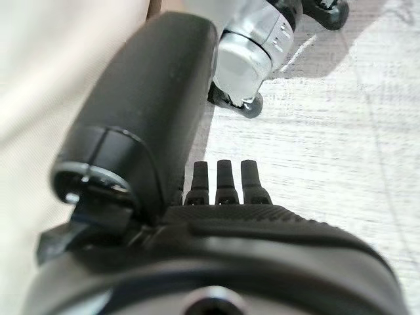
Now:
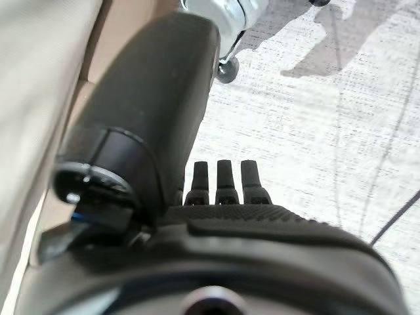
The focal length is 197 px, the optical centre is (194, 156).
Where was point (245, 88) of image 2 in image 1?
[273, 119]
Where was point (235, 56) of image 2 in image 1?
[258, 91]
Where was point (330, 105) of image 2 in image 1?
[370, 123]
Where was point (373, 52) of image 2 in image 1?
[402, 63]
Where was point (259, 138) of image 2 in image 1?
[299, 167]
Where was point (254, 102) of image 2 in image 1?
[286, 132]
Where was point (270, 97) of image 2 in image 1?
[302, 124]
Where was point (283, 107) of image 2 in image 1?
[318, 133]
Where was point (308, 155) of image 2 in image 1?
[358, 178]
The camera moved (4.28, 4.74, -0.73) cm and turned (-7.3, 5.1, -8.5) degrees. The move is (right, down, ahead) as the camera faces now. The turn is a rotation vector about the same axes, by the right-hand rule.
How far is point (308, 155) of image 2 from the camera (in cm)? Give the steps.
In image 1: (358, 178)
Lens distortion: small
Corrected for the turn = (358, 178) rotated by (7.3, -5.1, 8.5) degrees = (326, 173)
Disparity in x = 326 − 308 = 18 px
Pixels from centre = 326 − 194 = 132 px
Depth = (focal length × move right − pixels from centre × move ahead) ÷ disparity = (197 × 4.28 − 132 × (-0.73)) ÷ 18 = (843.16 − (-96.36)) ÷ 18 = 939.52 ÷ 18 = 52.2 cm
